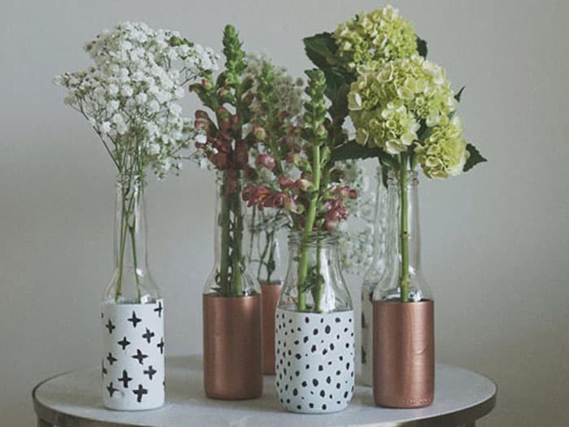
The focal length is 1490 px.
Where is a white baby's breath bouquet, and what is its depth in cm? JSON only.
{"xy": [136, 112], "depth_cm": 144.0}
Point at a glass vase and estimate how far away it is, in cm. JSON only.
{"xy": [402, 307], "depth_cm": 145.5}
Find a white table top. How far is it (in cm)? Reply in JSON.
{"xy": [261, 411], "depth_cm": 146.5}
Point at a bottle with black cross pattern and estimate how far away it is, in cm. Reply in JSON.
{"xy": [132, 311], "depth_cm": 145.7}
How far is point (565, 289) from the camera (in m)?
1.85
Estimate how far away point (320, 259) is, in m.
1.45
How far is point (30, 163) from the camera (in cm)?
185.3
